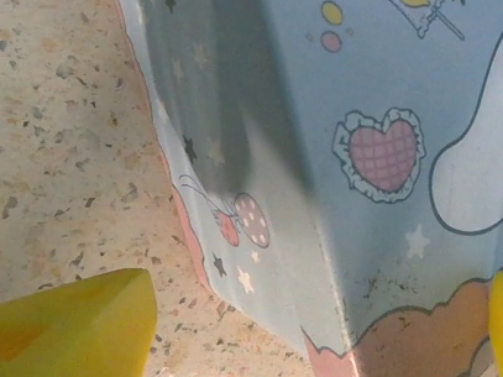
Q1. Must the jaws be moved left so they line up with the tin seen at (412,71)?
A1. No

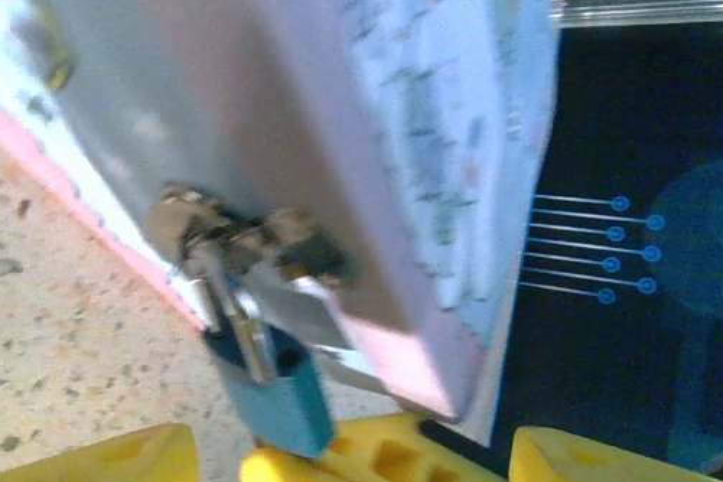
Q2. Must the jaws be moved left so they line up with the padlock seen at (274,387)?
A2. Yes

